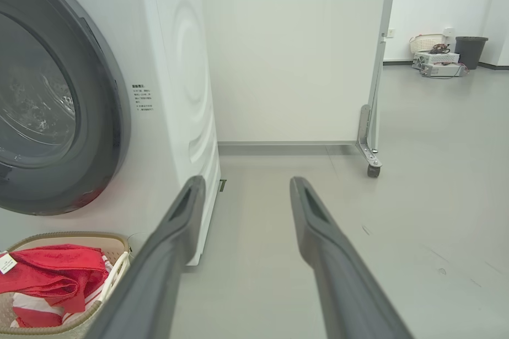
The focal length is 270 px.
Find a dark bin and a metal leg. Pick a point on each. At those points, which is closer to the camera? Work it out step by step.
Dark bin: at (469, 44), depth ≈ 238.1 cm
Metal leg: at (365, 113), depth ≈ 102.3 cm
Depths: 102.3 < 238.1
Closer: metal leg
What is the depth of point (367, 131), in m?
1.057
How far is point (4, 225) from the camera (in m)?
0.643
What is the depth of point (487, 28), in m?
2.412
